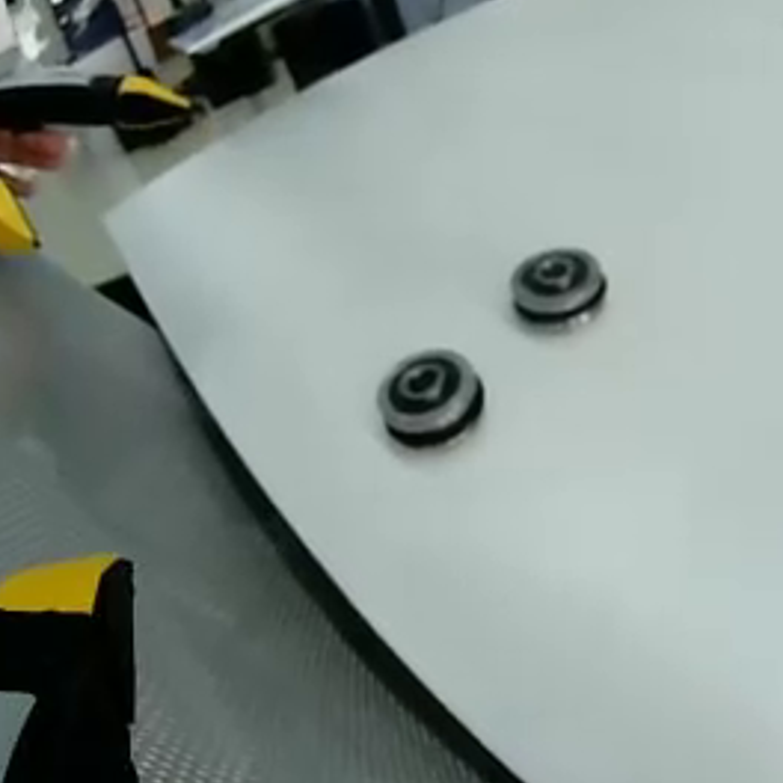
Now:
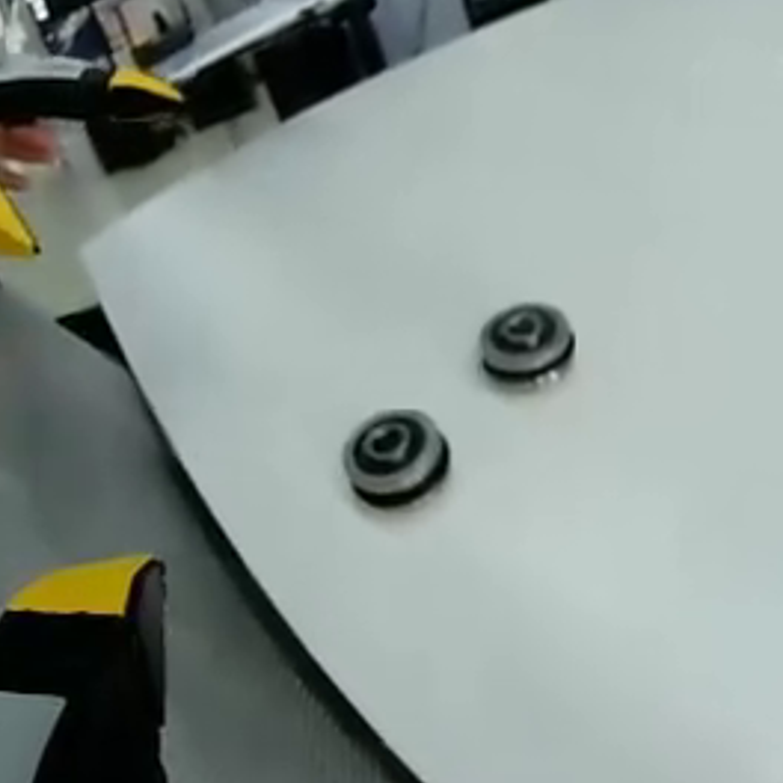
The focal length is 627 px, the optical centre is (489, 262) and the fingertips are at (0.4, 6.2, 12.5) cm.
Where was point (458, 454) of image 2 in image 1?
[493, 394]
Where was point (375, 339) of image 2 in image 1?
[401, 298]
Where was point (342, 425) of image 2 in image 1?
[376, 367]
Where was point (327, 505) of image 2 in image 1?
[361, 446]
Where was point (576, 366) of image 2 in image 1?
[608, 308]
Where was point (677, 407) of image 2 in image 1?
[709, 348]
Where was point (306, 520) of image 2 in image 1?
[340, 461]
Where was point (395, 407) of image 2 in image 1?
[430, 348]
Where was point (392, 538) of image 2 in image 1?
[428, 479]
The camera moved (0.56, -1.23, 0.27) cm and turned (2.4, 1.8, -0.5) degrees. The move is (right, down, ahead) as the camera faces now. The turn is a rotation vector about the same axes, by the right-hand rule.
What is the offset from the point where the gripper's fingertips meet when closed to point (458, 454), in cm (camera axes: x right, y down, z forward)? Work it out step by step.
In image 1: (493, 394)
Lens distortion: too large to triangulate
Depth by eye ≈ 25.7 cm
Right of the camera ≈ -1.3 cm
Down from the camera ≈ 8.1 cm
Offset = (right, down, depth) − fingertips = (-1.3, 8.1, 25.7) − (0.4, 6.2, 12.5) = (-1.7, 1.9, 13.2) cm
Is that point where the fingertips would close? no
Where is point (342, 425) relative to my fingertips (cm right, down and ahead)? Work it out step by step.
In image 1: (376, 367)
Lens distortion: too large to triangulate
Depth by eye ≈ 28.4 cm
Right of the camera ≈ -6.9 cm
Down from the camera ≈ 7.7 cm
Offset = (right, down, depth) − fingertips = (-6.9, 7.7, 28.4) − (0.4, 6.2, 12.5) = (-7.3, 1.5, 15.9) cm
Is that point where the fingertips would close? no
